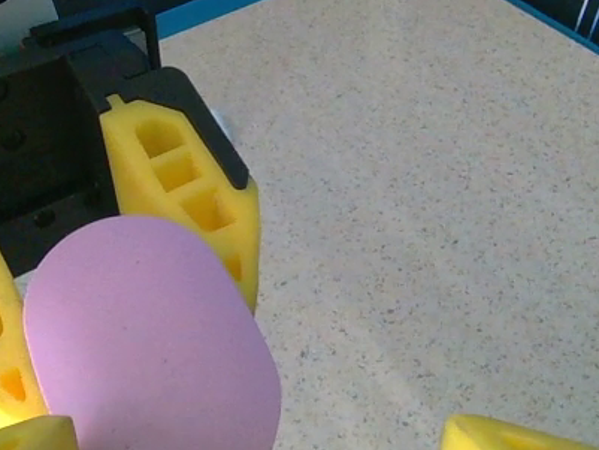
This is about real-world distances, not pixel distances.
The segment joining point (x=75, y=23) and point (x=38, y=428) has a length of 12 centimetres.
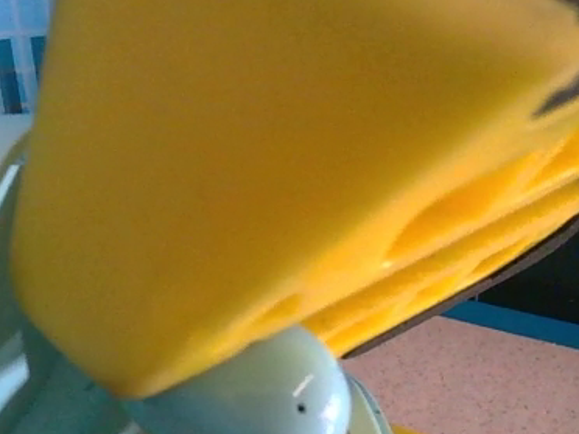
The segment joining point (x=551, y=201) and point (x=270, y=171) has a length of 5 centimetres.
